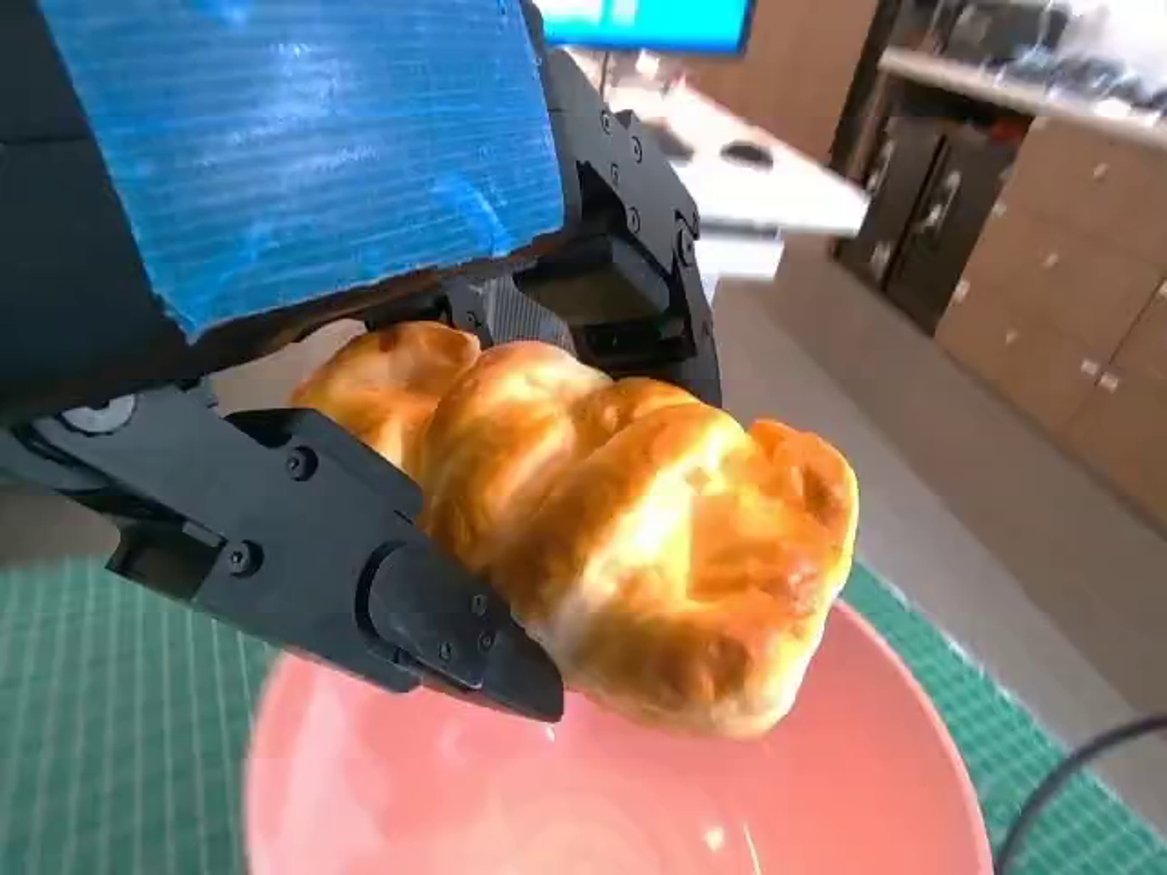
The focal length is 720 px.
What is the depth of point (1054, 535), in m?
1.70
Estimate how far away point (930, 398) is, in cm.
221.1
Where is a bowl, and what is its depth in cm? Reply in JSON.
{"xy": [766, 802], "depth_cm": 24.5}
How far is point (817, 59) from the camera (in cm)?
290.9
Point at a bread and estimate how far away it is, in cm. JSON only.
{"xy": [639, 529], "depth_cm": 10.4}
